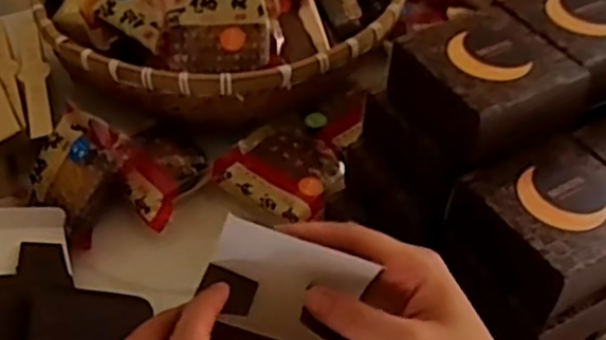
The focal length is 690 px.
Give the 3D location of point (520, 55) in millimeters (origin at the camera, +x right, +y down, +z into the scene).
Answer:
(133, -72, 439)

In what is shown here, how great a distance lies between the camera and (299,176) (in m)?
0.576

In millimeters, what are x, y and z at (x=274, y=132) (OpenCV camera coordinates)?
(-26, -33, 602)

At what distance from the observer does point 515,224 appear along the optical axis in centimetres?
41.0

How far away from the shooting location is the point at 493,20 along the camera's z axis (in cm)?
46.4

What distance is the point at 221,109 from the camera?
1.865ft

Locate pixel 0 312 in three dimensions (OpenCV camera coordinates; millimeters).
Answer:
(-194, 91, 436)

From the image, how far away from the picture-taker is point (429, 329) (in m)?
0.350

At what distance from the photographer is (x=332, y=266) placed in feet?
1.273

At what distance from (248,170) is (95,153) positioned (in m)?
0.124

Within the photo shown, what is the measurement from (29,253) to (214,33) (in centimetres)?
22.5

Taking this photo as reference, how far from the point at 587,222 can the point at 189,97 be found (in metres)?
0.307

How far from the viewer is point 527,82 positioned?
0.424 metres

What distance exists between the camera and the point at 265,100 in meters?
0.584

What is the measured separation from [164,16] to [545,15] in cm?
29.0

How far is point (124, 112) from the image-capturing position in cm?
61.9

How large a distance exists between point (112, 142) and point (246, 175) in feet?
0.372

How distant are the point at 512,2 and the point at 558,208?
14.9 centimetres
